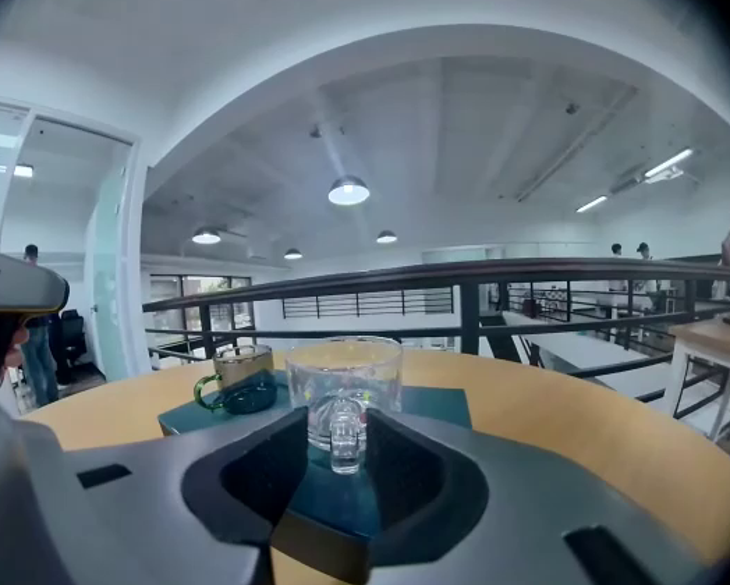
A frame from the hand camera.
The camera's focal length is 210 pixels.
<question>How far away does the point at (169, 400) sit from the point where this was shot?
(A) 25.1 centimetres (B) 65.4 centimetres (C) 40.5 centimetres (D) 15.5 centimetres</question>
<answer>A</answer>
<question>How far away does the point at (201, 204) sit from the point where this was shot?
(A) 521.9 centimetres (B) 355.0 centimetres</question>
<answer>B</answer>
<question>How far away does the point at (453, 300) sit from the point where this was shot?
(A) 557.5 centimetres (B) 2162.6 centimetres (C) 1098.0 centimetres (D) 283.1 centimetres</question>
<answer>A</answer>
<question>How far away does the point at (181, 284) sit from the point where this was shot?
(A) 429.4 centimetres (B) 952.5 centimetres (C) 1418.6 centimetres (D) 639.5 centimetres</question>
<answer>A</answer>
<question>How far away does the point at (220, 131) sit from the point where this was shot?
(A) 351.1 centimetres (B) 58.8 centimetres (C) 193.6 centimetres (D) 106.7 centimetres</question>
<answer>D</answer>
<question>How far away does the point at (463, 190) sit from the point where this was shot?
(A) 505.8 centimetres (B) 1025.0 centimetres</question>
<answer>A</answer>
